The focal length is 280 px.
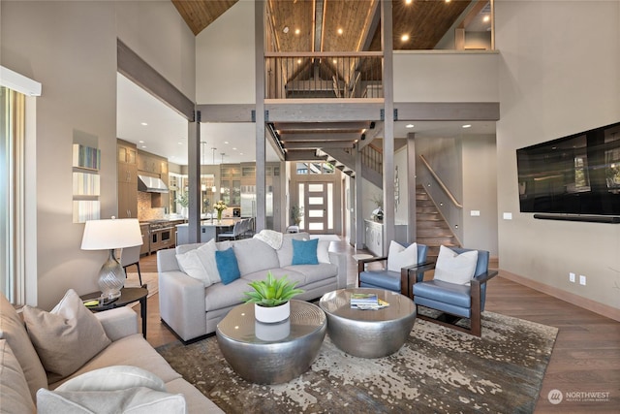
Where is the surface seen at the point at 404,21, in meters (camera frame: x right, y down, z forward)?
(2.31, -4.52, 6.83)

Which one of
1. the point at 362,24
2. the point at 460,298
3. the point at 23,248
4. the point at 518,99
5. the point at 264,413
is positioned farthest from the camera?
the point at 362,24

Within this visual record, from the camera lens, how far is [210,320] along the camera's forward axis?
2.76m

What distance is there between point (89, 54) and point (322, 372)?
3542 mm

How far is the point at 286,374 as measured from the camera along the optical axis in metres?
1.96

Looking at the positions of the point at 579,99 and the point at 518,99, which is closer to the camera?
the point at 579,99

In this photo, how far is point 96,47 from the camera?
2.76 meters

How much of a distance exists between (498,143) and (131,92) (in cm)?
602

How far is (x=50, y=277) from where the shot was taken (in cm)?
232

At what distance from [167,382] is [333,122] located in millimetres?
5143

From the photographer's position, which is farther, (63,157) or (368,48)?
(368,48)

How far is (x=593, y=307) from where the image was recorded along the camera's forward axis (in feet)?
11.1

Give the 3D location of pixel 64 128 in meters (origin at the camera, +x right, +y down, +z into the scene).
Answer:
(-2.12, -0.68, 2.42)

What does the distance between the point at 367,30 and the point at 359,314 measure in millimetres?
6312

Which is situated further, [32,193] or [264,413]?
[32,193]

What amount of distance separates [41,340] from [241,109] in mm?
4448

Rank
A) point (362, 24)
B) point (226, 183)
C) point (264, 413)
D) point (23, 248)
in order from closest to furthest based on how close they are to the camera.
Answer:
point (264, 413), point (23, 248), point (362, 24), point (226, 183)

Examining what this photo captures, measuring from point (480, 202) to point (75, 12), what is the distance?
6958 mm

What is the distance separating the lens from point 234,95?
5105 mm

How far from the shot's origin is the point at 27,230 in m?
2.18

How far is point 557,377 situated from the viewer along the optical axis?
212cm

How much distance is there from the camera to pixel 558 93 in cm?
383

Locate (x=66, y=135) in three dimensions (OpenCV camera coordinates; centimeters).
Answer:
(-212, -62, 244)
